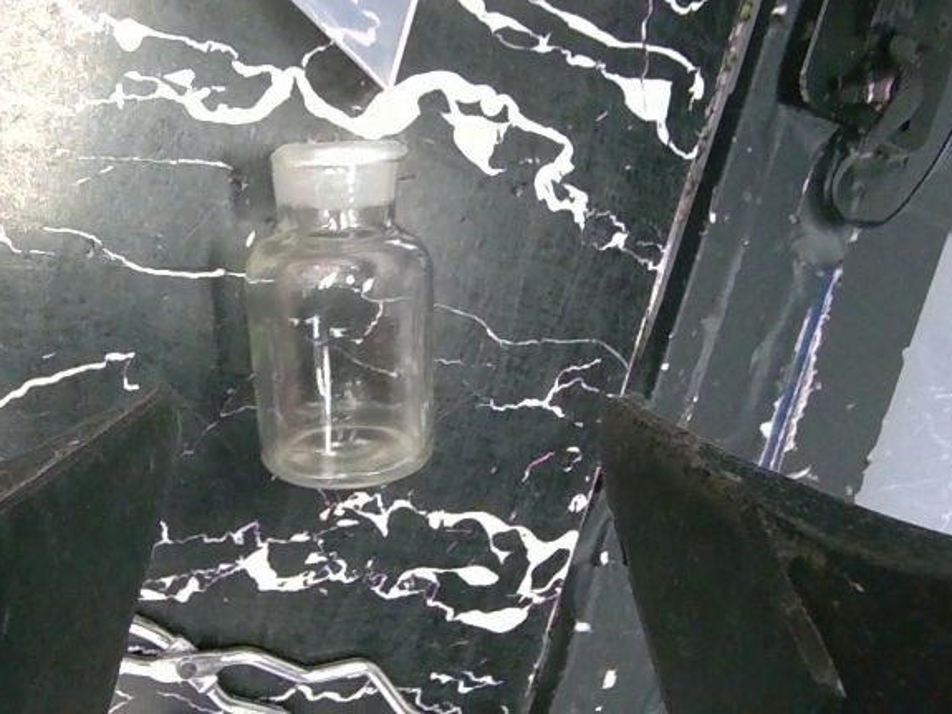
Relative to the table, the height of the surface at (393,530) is 0.0 centimetres.
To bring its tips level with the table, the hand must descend 5.9 centimetres.
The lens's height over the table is 19.4 centimetres.
